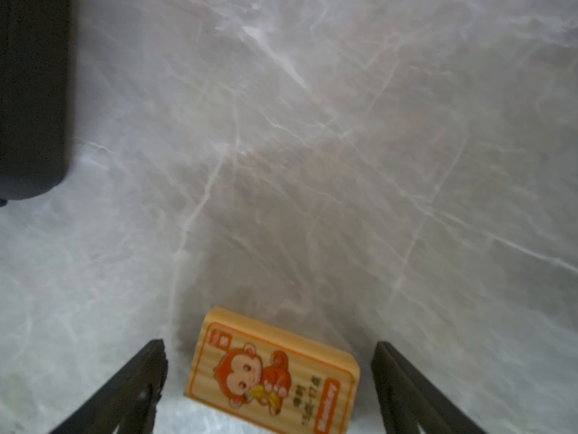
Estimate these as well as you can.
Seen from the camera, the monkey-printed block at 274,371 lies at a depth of 3.5 inches.
